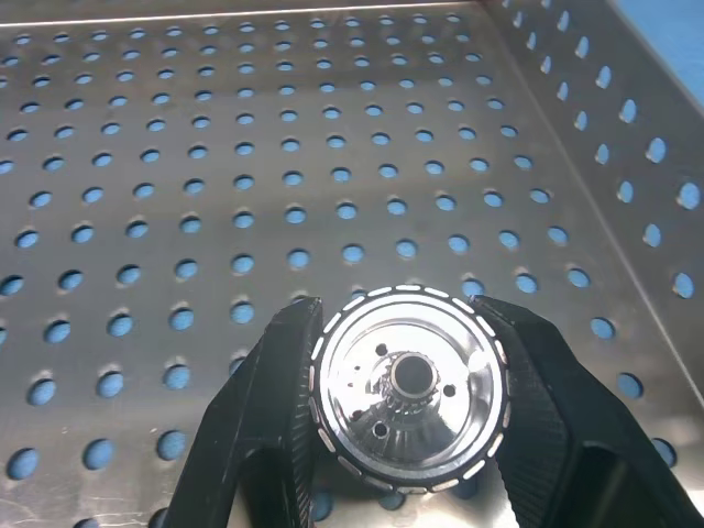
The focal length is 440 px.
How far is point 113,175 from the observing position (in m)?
0.16

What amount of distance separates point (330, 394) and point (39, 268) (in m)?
0.11

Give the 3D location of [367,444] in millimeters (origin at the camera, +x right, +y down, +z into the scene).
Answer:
(4, 34, 82)

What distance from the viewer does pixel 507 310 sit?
0.10 metres

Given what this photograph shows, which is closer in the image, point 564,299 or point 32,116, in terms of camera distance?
point 564,299

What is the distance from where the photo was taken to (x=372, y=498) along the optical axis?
103 millimetres

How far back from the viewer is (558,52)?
0.521 feet

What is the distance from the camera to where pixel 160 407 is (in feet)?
0.37

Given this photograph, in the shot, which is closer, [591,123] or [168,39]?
[591,123]

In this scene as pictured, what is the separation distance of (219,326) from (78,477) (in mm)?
49

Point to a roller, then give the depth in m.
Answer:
[409,387], 0.084 m

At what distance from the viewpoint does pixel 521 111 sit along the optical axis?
0.573 feet

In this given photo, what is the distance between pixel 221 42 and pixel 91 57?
57mm

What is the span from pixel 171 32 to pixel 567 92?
0.17 meters

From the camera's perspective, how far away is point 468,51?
19.4 centimetres

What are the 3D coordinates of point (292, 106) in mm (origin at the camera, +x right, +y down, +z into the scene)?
(-23, -66, 177)

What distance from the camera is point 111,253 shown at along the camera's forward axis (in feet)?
0.46

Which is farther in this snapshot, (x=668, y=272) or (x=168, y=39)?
(x=168, y=39)
